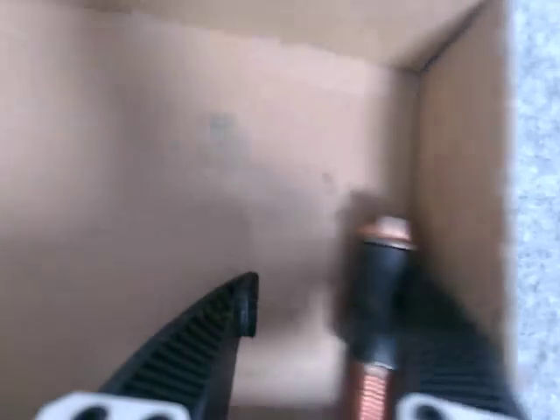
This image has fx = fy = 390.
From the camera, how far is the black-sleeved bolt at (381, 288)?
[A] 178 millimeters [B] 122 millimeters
[B]

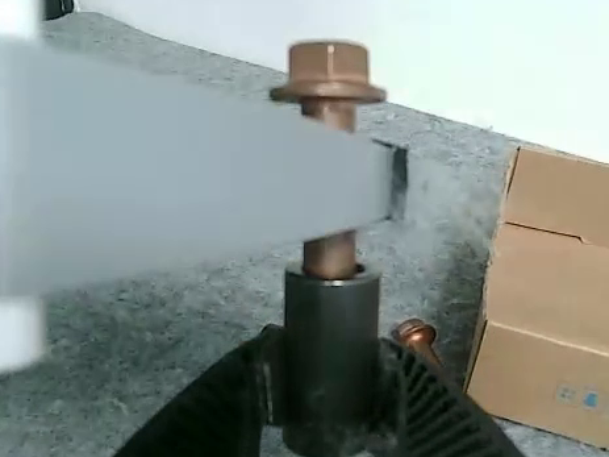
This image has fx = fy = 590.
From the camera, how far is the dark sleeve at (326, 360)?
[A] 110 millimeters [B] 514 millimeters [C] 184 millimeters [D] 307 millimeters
[A]

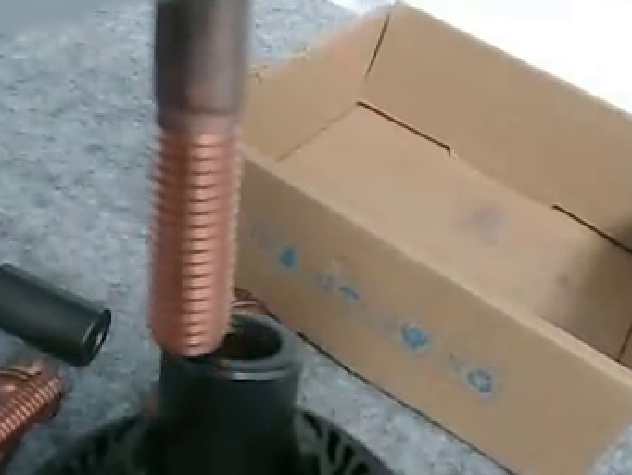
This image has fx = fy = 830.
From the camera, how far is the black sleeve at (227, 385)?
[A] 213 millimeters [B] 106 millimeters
[B]

